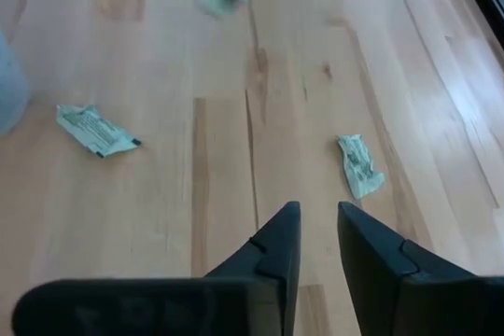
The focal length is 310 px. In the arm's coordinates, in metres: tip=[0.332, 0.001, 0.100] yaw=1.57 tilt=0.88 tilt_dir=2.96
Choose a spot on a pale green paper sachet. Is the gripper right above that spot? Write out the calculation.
Pale green paper sachet: pixel (366, 178)
Going straight down, the gripper lands at: (276, 272)
Offset right in the picture: about 0.073 m
Offset up in the picture: about 0.077 m
Picture right, in the arm's axes = (cos(yaw), sin(yaw)) = (cos(1.57), sin(1.57)) = (0.001, 1.000)
Picture up, in the arm's axes = (-sin(yaw), cos(yaw)) = (-1.000, 0.001)
Move = offset right * picture right + offset up * picture up = 0.073 * (0.001, 1.000) + 0.077 * (-1.000, 0.001) = (-0.077, 0.073) m
New position = tip + move = (0.332, 0.001) + (-0.077, 0.073) = (0.255, 0.074) m
Distance to move = sqrt((-0.077)^2 + 0.073^2) = 0.106 m
Lined up (within 0.02 m)? 0.106 >= 0.02, so no
